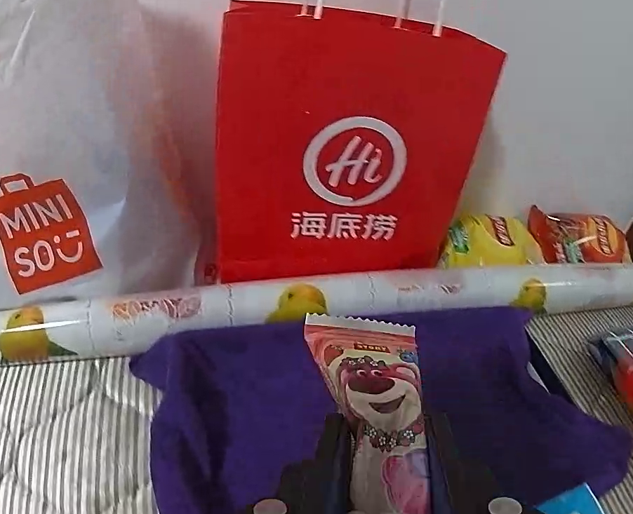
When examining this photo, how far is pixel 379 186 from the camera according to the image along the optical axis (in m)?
0.368

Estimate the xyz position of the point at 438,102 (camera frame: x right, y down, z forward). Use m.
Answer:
(0.094, -0.129, 0.325)

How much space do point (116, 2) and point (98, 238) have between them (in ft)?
0.581

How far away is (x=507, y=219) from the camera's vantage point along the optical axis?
518mm

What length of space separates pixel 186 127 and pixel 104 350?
222 millimetres

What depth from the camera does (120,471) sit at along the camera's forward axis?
27.0 centimetres

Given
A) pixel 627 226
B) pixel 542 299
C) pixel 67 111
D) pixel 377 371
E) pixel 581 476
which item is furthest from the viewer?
pixel 627 226

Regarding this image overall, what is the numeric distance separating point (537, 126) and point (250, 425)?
47.7 cm

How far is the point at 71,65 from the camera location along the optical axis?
8.76 inches

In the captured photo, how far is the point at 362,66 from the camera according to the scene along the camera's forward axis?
29.8cm

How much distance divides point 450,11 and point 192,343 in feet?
1.300

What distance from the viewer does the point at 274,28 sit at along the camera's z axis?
0.886 ft

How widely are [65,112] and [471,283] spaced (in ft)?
1.235

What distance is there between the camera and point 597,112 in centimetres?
47.3

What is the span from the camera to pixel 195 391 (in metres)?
0.307

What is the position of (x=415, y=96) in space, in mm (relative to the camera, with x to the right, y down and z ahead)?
(74, -129, 319)

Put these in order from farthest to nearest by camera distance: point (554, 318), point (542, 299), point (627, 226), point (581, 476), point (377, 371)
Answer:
point (627, 226) > point (554, 318) > point (542, 299) > point (581, 476) > point (377, 371)

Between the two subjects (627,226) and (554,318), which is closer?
(554,318)

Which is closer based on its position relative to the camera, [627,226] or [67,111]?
[67,111]

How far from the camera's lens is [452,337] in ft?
1.284

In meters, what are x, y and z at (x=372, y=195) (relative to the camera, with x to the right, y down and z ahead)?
(0.048, -0.054, 0.373)

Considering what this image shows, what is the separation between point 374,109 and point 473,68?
89mm

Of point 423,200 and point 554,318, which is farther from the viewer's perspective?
point 554,318
